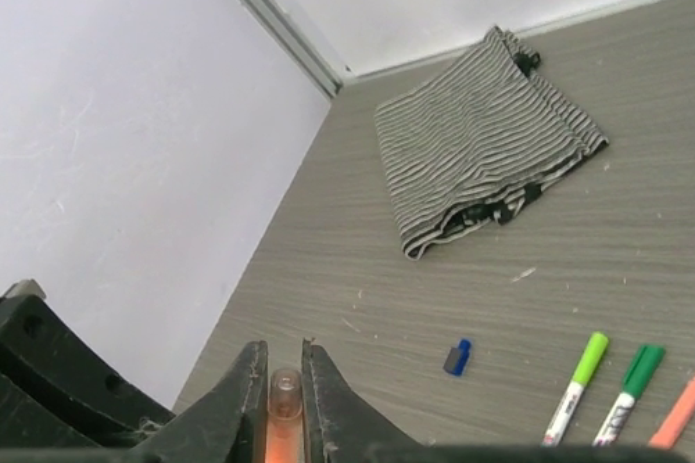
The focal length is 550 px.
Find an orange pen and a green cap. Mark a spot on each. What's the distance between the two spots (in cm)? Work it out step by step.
Orange pen: pixel (692, 395), depth ≈ 35.2 cm
Green cap: pixel (597, 344), depth ≈ 40.5 cm
Difference across the image ≈ 4.3 cm
Depth difference = 40.5 − 35.2 = 5.3 cm
Straight-line distance = √(difference across the image² + depth difference²) = √(4.3² + 5.3²) = 6.8 cm
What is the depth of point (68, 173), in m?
0.696
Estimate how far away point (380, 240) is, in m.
0.644
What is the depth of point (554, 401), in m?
0.418
